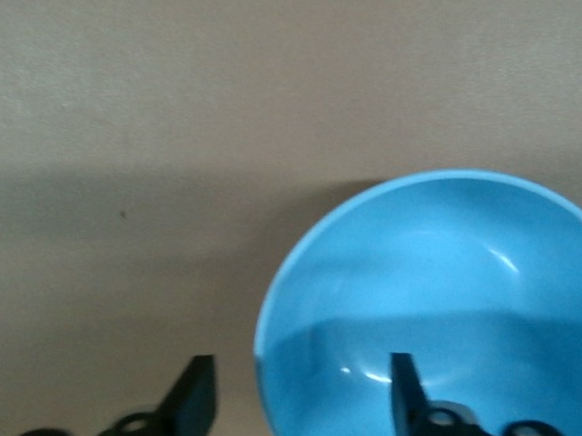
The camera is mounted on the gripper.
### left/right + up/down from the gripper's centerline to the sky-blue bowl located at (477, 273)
72 mm right / 29 mm up

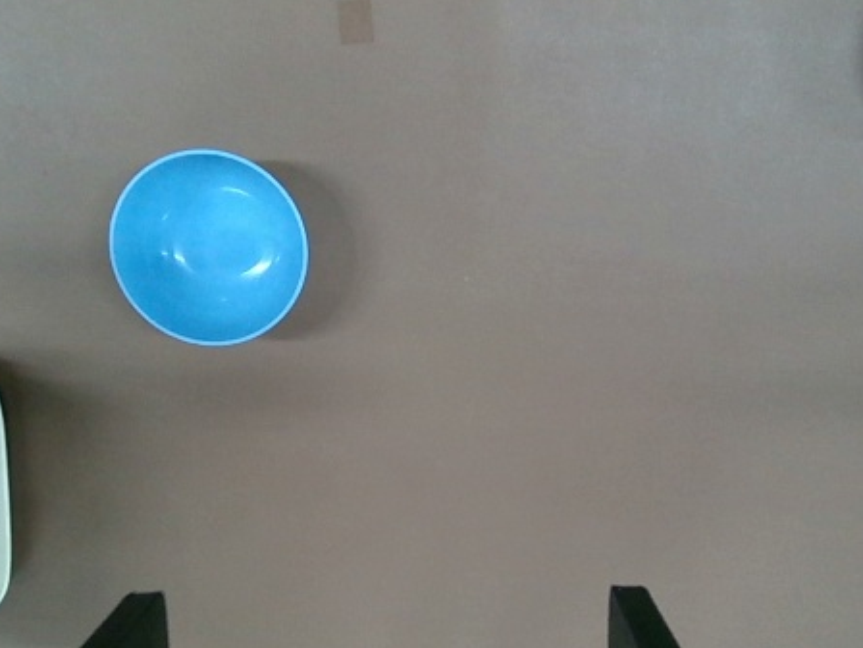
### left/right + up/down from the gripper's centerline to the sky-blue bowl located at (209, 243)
161 mm left / 85 mm up

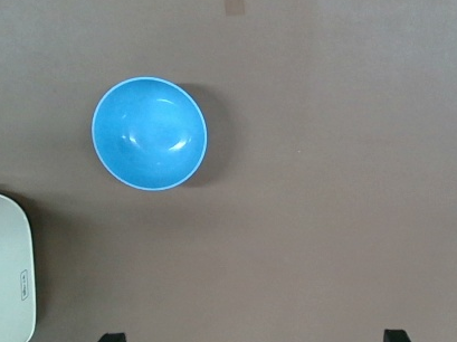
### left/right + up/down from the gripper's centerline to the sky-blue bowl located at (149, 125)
163 mm left / 92 mm up

